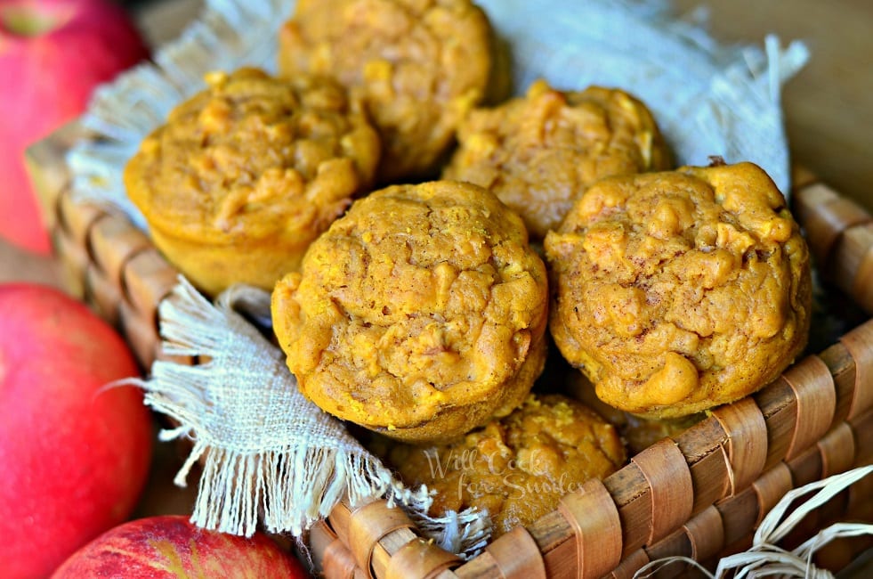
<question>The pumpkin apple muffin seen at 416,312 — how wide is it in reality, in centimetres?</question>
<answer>7.0 centimetres</answer>
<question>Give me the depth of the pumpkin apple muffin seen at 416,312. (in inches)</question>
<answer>12.5 inches</answer>
